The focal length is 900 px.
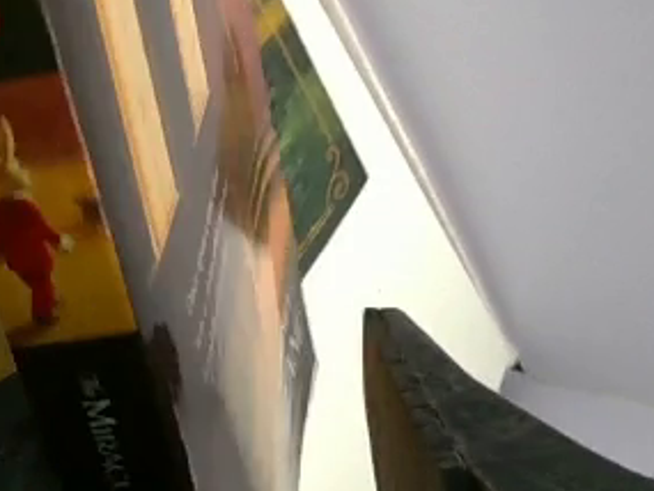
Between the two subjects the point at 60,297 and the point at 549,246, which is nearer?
the point at 60,297

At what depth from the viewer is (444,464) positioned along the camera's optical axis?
0.278 ft

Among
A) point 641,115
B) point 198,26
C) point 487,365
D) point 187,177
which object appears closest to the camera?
point 187,177

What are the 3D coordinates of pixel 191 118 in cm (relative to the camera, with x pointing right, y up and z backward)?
(-1.7, 1.6, -11.2)

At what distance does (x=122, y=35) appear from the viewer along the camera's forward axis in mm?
83

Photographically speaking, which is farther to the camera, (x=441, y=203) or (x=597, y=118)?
(x=441, y=203)

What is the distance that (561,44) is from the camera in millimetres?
422

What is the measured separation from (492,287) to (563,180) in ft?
0.562

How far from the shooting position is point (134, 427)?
0.275 ft

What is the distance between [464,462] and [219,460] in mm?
32

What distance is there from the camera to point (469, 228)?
614 mm

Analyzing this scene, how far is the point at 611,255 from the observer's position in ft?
1.879

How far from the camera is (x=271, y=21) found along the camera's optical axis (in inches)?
8.75

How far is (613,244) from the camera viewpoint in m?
0.558

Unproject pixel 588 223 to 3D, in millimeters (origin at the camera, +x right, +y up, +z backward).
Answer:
(158, 13, -551)

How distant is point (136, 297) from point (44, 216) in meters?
0.011

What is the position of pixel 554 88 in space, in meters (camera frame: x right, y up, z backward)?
(0.113, 0.079, -0.453)

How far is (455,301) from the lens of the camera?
2.081ft

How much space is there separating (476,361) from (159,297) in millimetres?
616

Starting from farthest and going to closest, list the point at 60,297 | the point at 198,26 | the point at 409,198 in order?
1. the point at 409,198
2. the point at 198,26
3. the point at 60,297

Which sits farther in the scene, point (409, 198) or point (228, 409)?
point (409, 198)

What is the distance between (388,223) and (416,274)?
0.055 m
